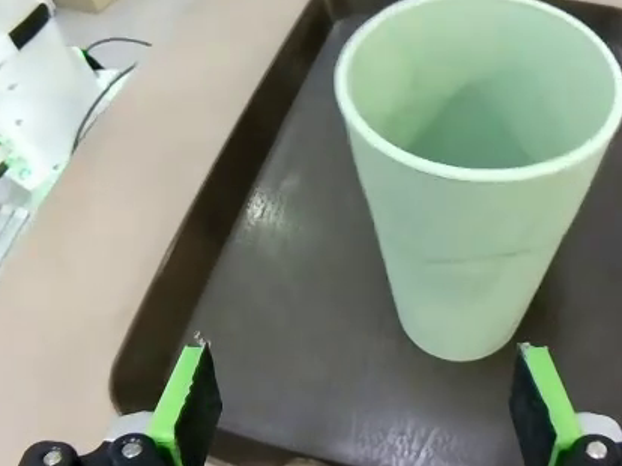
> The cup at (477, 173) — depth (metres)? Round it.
approx. 0.13 metres
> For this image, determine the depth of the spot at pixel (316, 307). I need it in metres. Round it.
approx. 0.30 metres
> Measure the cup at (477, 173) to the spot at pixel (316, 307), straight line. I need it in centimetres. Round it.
approx. 18 centimetres
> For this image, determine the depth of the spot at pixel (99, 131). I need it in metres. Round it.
approx. 0.43 metres
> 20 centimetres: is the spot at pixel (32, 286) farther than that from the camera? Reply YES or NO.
YES
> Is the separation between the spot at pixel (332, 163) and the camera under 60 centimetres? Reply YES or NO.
YES
